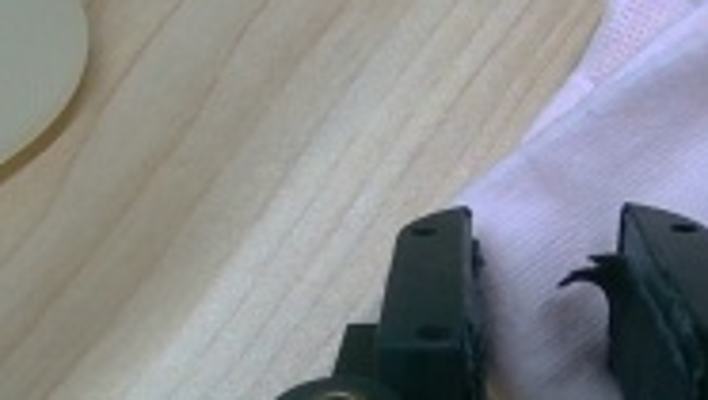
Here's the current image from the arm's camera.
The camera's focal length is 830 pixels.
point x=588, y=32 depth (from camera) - 0.145 m
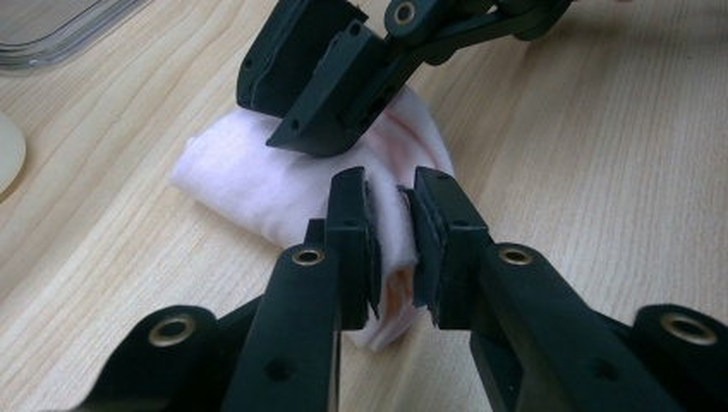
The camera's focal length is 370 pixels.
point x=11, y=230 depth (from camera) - 0.136 m
